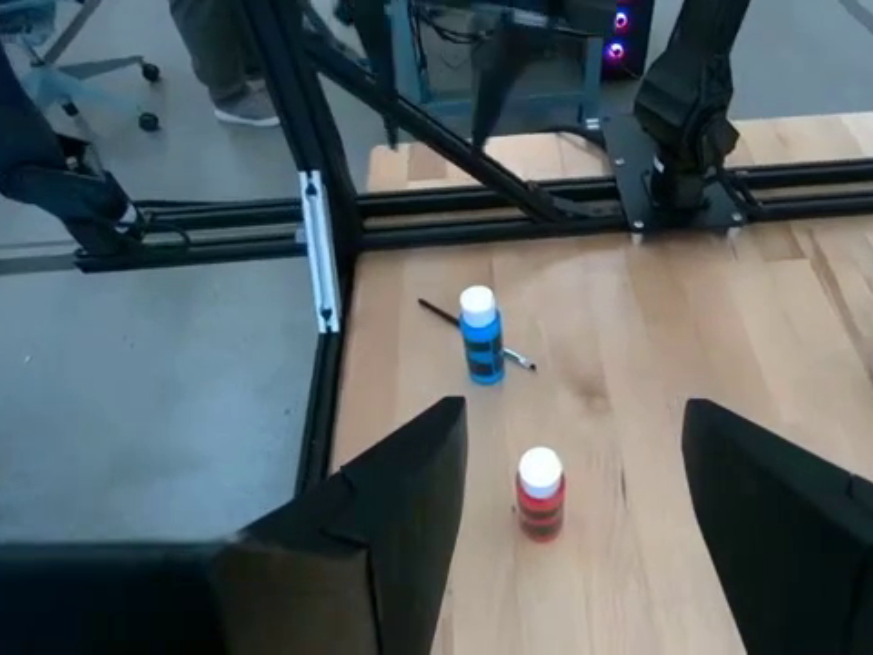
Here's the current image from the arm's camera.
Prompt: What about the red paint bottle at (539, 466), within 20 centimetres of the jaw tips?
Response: no

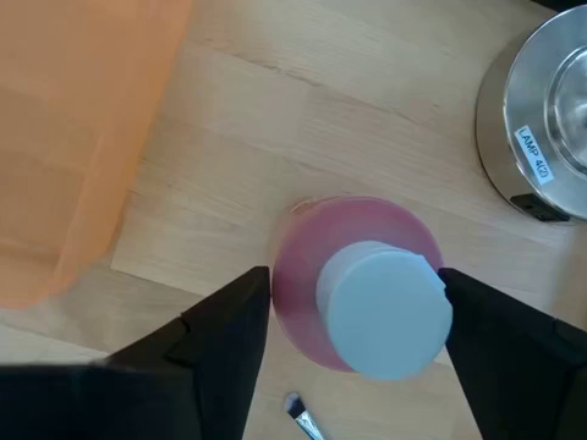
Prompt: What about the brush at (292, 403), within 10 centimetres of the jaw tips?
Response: no

